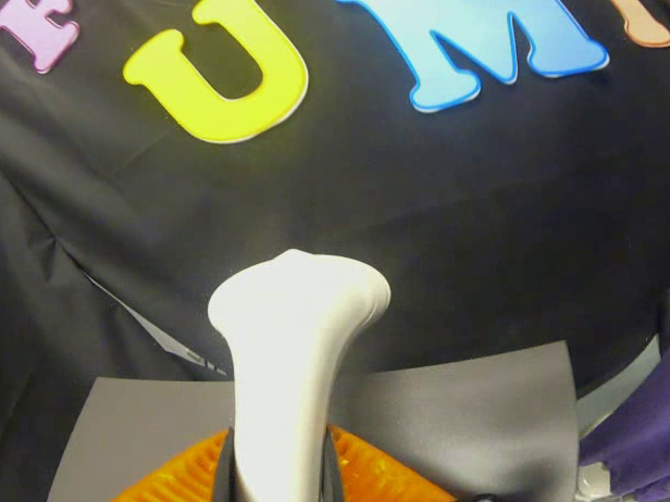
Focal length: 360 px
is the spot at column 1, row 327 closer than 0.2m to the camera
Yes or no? no
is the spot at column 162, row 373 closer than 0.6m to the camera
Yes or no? no
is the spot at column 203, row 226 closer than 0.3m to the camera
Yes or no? no
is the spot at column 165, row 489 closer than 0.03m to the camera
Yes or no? no
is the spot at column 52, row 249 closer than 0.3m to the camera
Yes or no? no
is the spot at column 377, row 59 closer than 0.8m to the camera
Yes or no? yes
